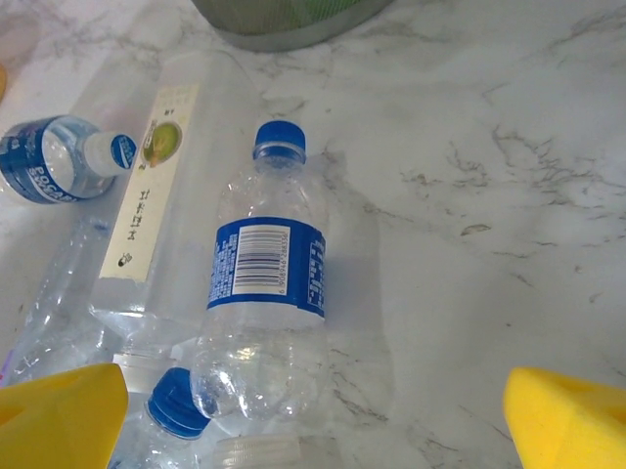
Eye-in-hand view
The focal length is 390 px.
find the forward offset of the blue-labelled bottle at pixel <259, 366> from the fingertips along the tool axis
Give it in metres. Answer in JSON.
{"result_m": 0.053}
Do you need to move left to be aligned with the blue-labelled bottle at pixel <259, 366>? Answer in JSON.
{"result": true}
